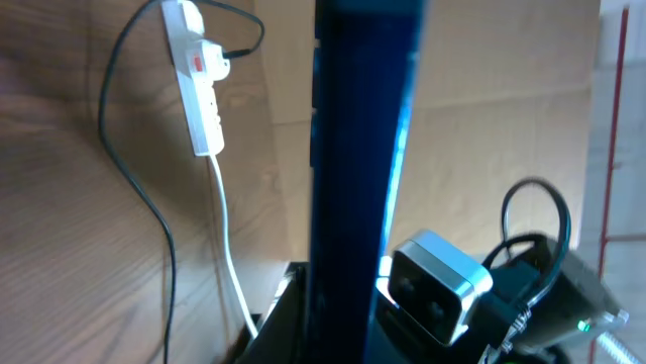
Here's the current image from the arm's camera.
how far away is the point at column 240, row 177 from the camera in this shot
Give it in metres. 0.652 metres
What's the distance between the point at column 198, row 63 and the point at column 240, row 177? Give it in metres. 0.275 metres
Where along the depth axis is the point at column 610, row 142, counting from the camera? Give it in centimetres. 281.5 centimetres
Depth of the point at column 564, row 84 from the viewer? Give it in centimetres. 77.3 centimetres
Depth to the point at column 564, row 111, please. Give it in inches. 31.0 inches
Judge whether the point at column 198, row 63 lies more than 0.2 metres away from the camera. yes
